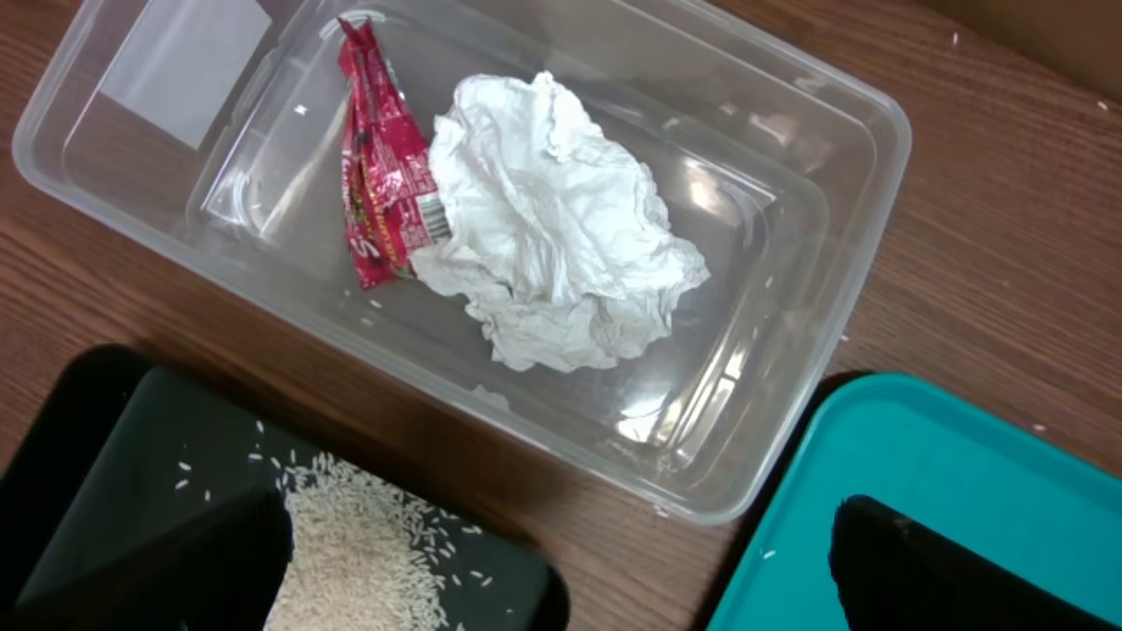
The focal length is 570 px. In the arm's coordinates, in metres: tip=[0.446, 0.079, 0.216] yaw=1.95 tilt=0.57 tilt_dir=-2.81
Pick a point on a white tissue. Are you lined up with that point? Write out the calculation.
White tissue: pixel (563, 256)
Spot straight below the gripper: (546, 425)
Gap right in the image ≈ 0.006 m
Gap up in the image ≈ 0.086 m
Image right, in the arm's axes = (cos(yaw), sin(yaw)) = (cos(1.95), sin(1.95)) = (-0.370, 0.929)
Image up, in the arm's axes = (-sin(yaw), cos(yaw)) = (-0.929, -0.370)
Move = gap right * image right + gap up * image up = 0.006 * (-0.370, 0.929) + 0.086 * (-0.929, -0.370) = (-0.082, -0.026) m
Goal = tip + move = (0.446, 0.079) + (-0.082, -0.026) = (0.364, 0.053) m
Distance to move = sqrt((-0.082)^2 + (-0.026)^2) = 0.086 m
Lined up (within 0.02 m)? 0.086 >= 0.02, so no
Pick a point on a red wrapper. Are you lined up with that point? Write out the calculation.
Red wrapper: pixel (391, 200)
Spot straight below the gripper: (546, 425)
Gap right in the image ≈ -0.083 m
Gap up in the image ≈ 0.116 m
Image right, in the arm's axes = (cos(yaw), sin(yaw)) = (cos(1.95), sin(1.95)) = (-0.370, 0.929)
Image up, in the arm's axes = (-sin(yaw), cos(yaw)) = (-0.929, -0.370)
Move = gap right * image right + gap up * image up = -0.083 * (-0.370, 0.929) + 0.116 * (-0.929, -0.370) = (-0.077, -0.120) m
Goal = tip + move = (0.446, 0.079) + (-0.077, -0.120) = (0.369, -0.041) m
Distance to move = sqrt((-0.077)^2 + (-0.120)^2) = 0.143 m
Lined up (within 0.02 m)? 0.143 >= 0.02, so no
